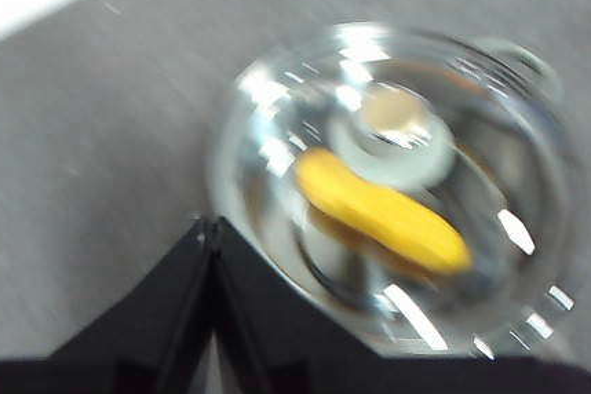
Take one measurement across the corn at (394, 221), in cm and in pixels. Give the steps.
True span: about 14.5 cm
Endpoints: (297, 165), (470, 265)
Span in pixels = sqrt((470 - 297)^2 + (265 - 165)^2) = 200 px
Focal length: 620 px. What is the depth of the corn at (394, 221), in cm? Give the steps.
Depth = focal length * true span / span in pixels = 620 * 14.5 / 200 = 45.0 cm
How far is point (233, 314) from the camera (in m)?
0.093
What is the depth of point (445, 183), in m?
0.505
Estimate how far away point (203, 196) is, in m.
0.582
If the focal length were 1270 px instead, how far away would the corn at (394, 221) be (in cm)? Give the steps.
Depth = focal length * true span / span in pixels = 1270 * 14.5 / 200 = 92.1 cm
